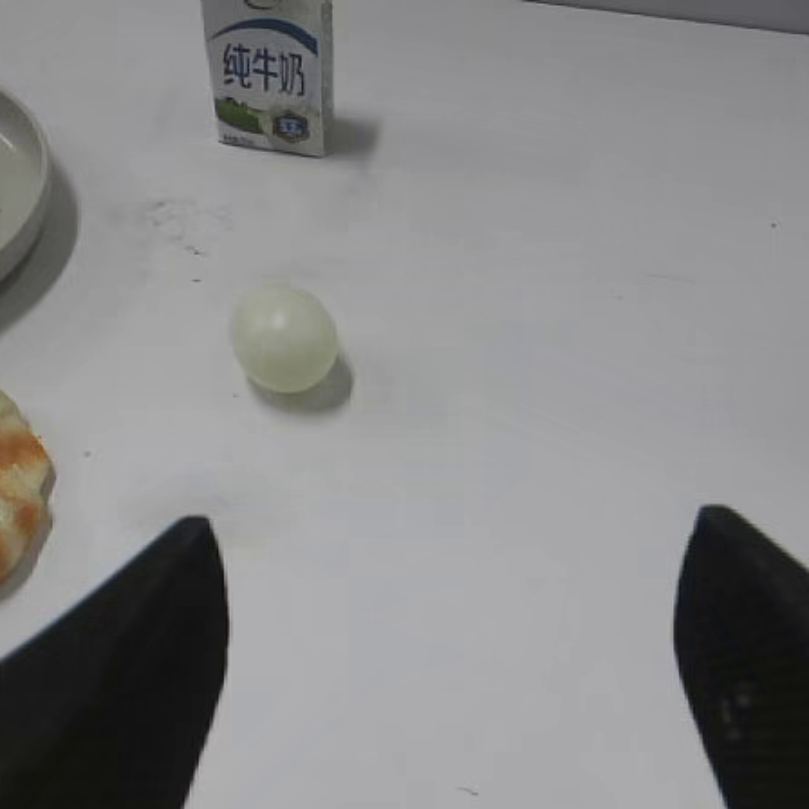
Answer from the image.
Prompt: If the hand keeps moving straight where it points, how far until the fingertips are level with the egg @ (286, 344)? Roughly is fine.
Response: About 10 in along the axis.

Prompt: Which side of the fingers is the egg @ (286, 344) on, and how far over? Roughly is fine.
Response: Just about 3 in to the left.

